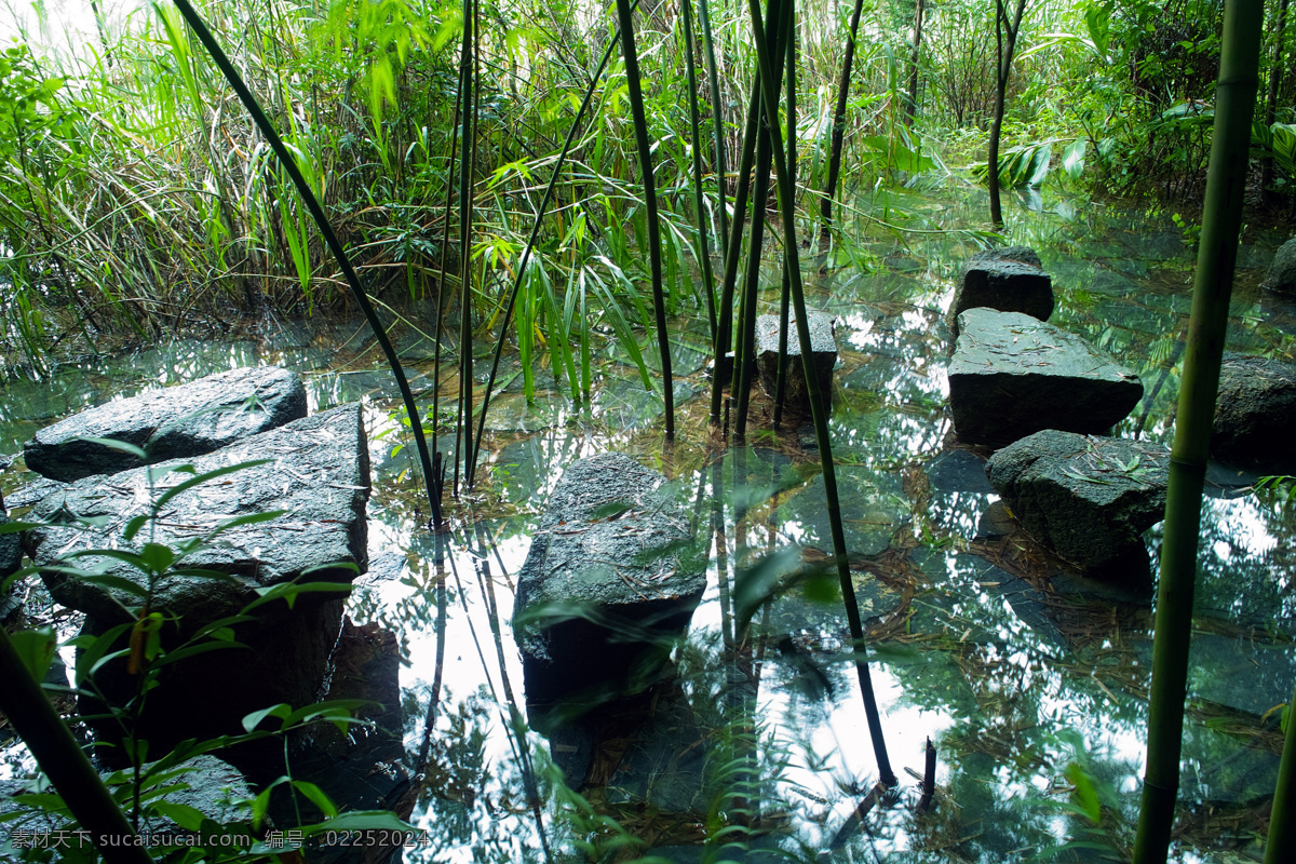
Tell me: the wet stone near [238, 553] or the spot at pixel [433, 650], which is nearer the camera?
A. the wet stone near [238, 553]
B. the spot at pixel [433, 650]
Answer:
A. the wet stone near [238, 553]
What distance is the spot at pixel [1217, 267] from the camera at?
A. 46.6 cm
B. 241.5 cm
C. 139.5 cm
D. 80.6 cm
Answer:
D. 80.6 cm
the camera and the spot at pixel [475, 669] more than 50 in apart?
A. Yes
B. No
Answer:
A. Yes
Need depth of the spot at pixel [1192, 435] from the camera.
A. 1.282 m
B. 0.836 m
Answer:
B. 0.836 m
